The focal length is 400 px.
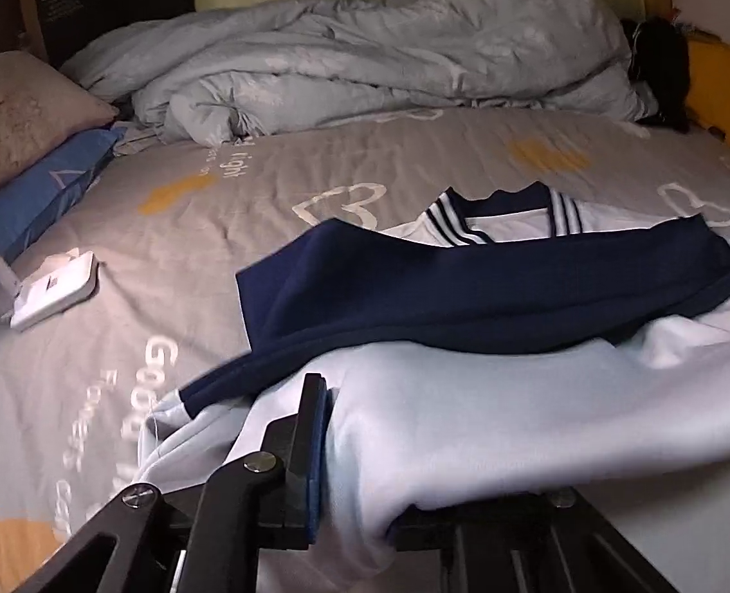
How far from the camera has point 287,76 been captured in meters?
0.624

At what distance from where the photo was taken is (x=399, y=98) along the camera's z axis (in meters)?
0.666

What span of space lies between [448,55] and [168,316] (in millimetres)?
672

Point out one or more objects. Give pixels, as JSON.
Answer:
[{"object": "jacket", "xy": [504, 299]}]

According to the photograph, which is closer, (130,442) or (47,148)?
(130,442)

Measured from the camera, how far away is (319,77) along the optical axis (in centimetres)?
63.0

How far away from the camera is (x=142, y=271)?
0.391 m

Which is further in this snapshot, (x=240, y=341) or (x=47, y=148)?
(x=47, y=148)

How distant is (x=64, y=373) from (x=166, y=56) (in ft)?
2.280

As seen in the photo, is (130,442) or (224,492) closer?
(224,492)

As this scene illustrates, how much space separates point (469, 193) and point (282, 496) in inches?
17.39

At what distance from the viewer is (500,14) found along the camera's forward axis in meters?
0.623

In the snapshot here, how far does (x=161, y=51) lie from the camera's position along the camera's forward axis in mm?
635

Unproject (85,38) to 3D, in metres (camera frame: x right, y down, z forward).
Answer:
(-0.774, -0.726, 0.721)

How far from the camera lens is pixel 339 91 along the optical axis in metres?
0.641

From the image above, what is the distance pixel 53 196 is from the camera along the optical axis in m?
0.544

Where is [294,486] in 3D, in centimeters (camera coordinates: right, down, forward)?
(-1.4, 4.0, 7.5)

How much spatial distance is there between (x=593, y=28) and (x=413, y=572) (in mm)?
912
